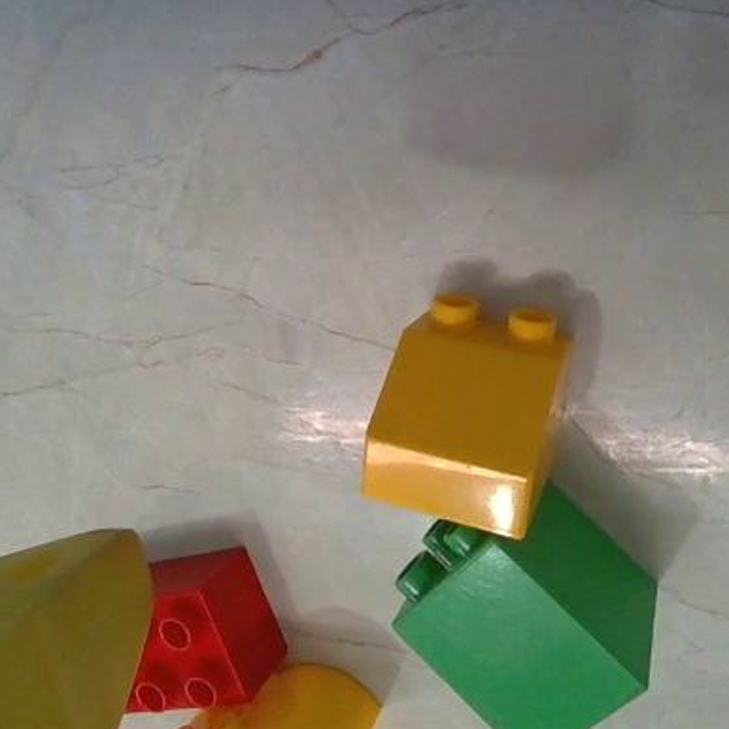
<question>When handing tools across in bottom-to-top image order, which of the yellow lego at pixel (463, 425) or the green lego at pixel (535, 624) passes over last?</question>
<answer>the yellow lego</answer>
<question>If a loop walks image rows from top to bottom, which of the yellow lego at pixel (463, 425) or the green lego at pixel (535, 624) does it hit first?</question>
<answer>the yellow lego</answer>
